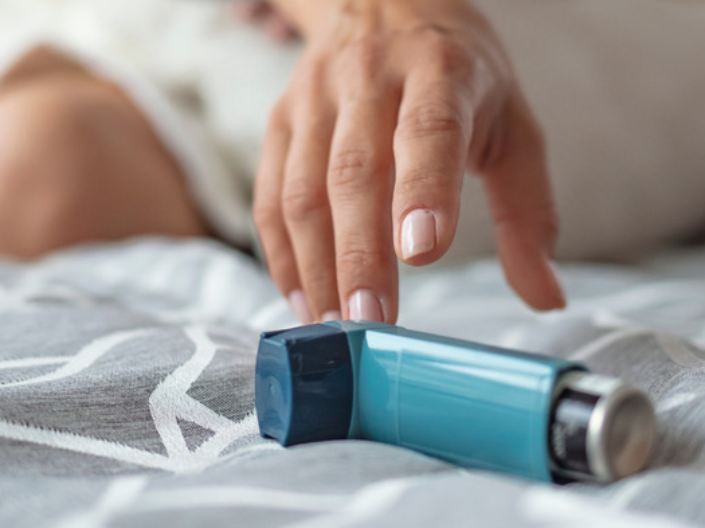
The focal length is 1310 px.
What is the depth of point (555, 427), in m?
0.232
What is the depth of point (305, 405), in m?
0.254
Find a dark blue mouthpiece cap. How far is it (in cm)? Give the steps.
Pixel: (304, 380)
Edges: (300, 444), (308, 325)
Size in pixels = √((308 - 300)² + (444 - 325)²) = 119 px
True size ≈ 2.3 cm
Depth = focal length × true size / size in pixels = 1310 × 2.3 / 119 = 25.3 cm
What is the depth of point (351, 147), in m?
0.297
